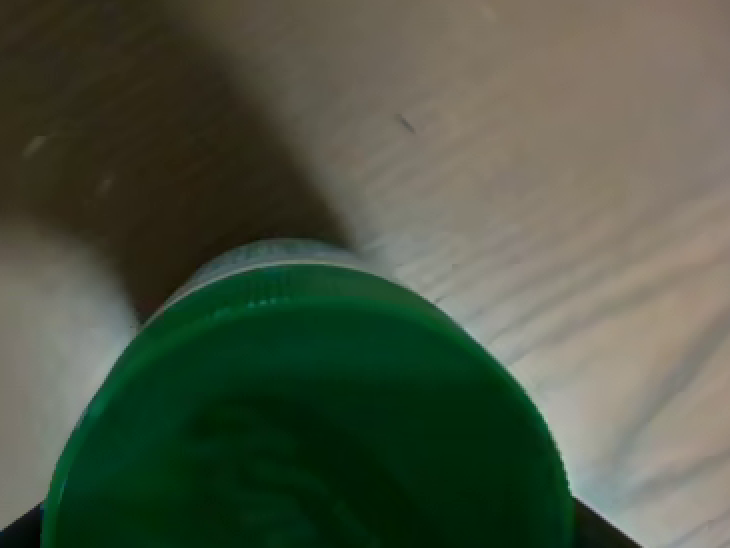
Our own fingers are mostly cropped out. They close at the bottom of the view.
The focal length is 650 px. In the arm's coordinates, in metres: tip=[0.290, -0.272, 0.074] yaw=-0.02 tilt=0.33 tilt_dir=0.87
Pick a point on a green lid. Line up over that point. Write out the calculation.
Green lid: at (307, 513)
Spot straight below the gripper: (289, 534)
Offset right in the image ~ -0.002 m
Offset up in the image ~ 0.015 m
Image right, in the arm's axes = (cos(yaw), sin(yaw)) = (cos(-0.02), sin(-0.02)) = (1.000, -0.020)
Image up, in the arm's axes = (-sin(yaw), cos(yaw)) = (0.020, 1.000)
Move = offset right * image right + offset up * image up = -0.002 * (1.000, -0.020) + 0.015 * (0.020, 1.000) = (-0.002, 0.015) m
Goal = tip + move = (0.290, -0.272) + (-0.002, 0.015) = (0.288, -0.257) m
Distance to move = sqrt((-0.002)**2 + 0.015**2) = 0.015 m
Lined up before the move (within 0.02 m)? 0.015 < 0.02, so yes
